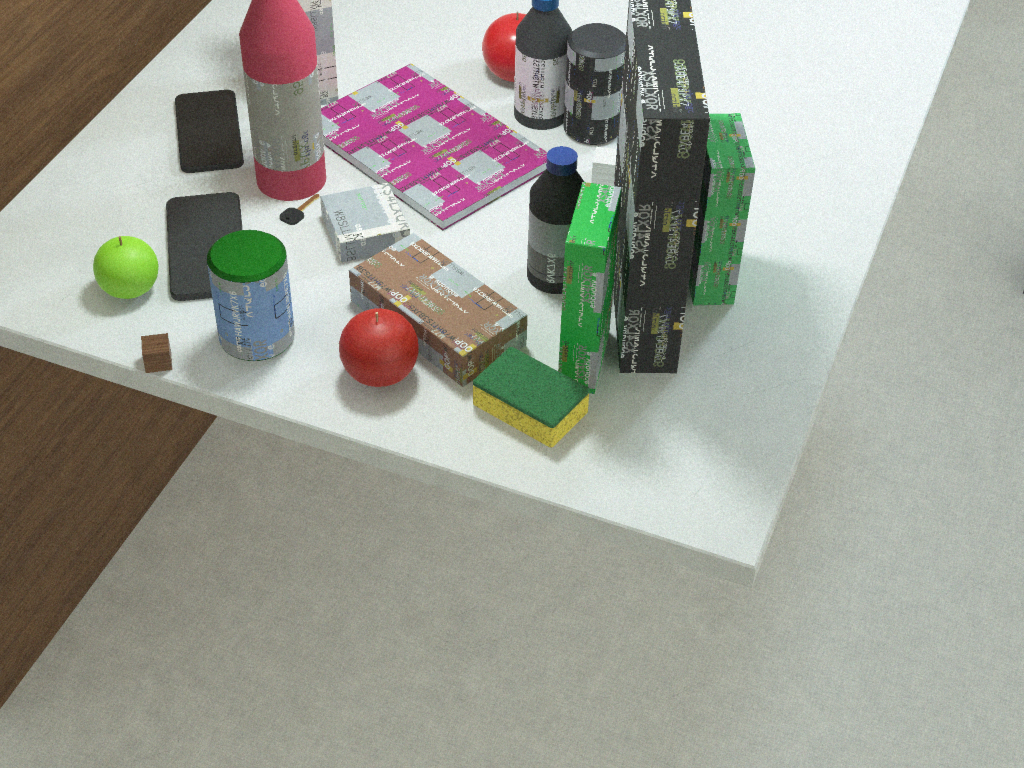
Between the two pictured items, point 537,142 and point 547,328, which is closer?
point 547,328

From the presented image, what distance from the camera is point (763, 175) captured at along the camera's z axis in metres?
1.773

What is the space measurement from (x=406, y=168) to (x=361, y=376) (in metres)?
0.338

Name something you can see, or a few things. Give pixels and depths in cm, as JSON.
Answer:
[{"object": "sponge", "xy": [531, 396], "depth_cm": 148.0}, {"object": "key", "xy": [296, 213], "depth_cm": 170.7}]

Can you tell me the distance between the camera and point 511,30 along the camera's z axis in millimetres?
1837

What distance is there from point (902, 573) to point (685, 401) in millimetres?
1005

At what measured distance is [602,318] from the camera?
4.853ft

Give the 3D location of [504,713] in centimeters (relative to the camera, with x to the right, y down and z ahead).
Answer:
(-1.0, 45.5, 221.5)

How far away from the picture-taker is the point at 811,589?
2375 millimetres

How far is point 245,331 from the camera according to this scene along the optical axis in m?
1.520

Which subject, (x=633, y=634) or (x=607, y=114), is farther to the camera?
(x=633, y=634)

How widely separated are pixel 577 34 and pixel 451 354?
17.24 inches

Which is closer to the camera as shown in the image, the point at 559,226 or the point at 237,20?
the point at 559,226

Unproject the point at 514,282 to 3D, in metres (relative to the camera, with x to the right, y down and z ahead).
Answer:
(0.003, -0.104, 1.641)

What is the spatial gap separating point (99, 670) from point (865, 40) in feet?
4.381

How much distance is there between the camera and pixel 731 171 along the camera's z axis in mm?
1501

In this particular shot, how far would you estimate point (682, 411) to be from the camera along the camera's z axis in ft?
4.976

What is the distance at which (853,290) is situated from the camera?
1642 mm
